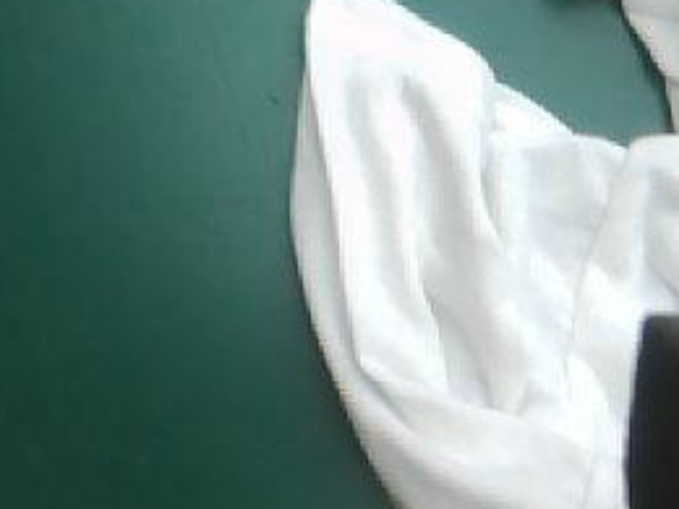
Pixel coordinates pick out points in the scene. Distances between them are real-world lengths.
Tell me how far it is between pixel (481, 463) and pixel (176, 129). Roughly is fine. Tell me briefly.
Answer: That's roughly 12 cm.
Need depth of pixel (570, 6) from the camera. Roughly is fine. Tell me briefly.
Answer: About 38 cm.
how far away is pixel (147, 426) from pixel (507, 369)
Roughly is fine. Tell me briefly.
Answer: Looks like 10 cm.
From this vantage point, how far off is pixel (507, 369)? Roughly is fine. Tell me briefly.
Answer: It's about 35 cm away.
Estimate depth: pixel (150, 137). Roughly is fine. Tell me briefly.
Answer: It's about 37 cm away.
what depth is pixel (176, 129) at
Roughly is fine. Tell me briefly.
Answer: 37 cm or so.
